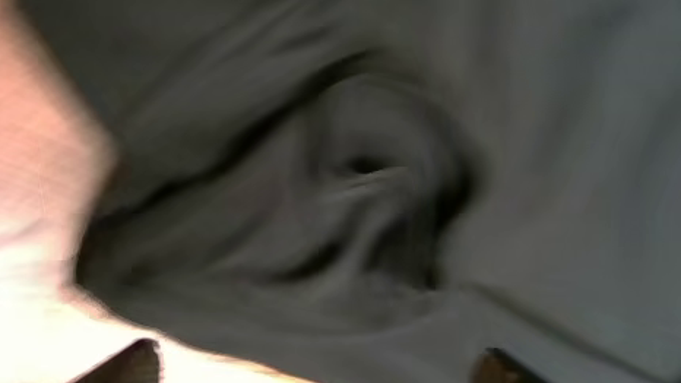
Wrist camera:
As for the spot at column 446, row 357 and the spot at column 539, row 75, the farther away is the spot at column 446, row 357.
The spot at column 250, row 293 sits 24.6 cm from the camera.
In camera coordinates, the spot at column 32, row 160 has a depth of 19.0 cm.
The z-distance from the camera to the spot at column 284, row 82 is 22.0 cm.
